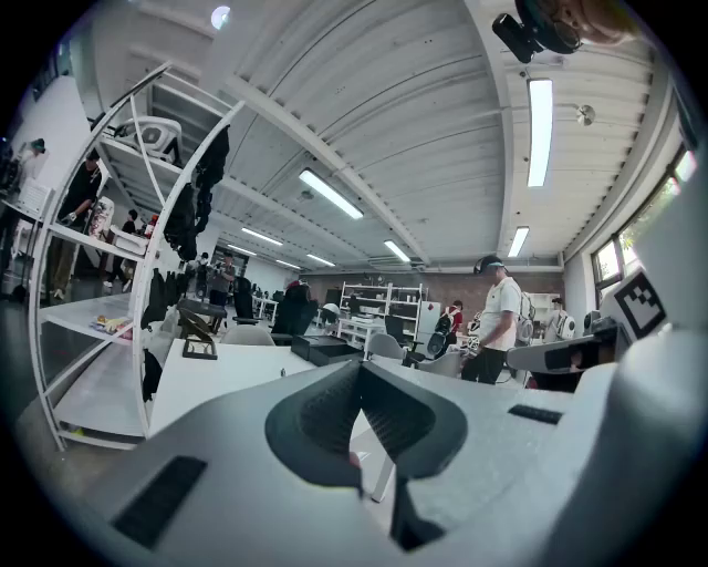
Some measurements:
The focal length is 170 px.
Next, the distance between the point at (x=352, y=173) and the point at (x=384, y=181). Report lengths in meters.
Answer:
0.480 m
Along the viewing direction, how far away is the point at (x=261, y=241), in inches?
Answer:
173.9 in
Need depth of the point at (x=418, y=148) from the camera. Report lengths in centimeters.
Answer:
155.0 cm
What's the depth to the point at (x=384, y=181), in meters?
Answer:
2.193 m
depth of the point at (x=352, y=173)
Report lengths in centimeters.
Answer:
206.5 cm
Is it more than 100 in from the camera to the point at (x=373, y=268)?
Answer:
Yes
